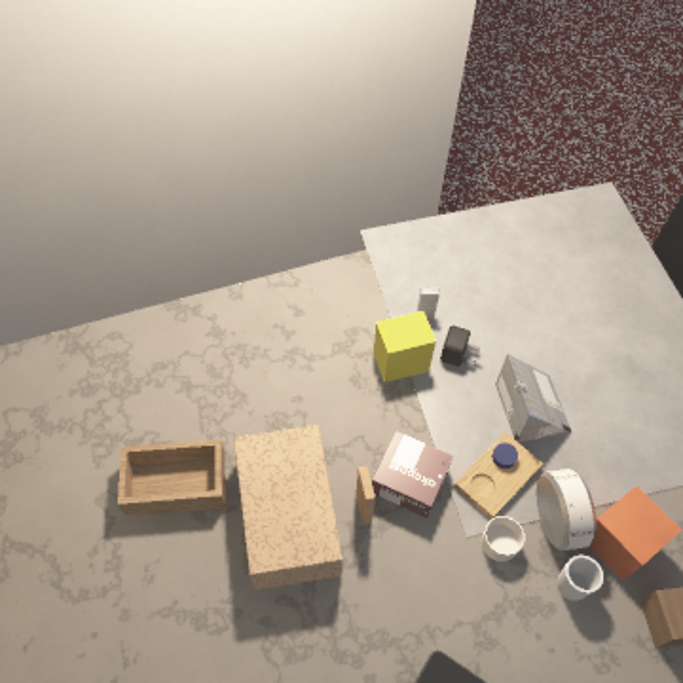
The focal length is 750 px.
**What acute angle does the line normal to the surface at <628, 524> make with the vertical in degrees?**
0

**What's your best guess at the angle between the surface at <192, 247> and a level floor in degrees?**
90

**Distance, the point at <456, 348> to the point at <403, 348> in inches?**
3.2

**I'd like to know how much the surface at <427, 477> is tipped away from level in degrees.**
0

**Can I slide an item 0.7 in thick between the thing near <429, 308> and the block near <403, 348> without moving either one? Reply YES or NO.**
YES

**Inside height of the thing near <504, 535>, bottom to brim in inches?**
1.0

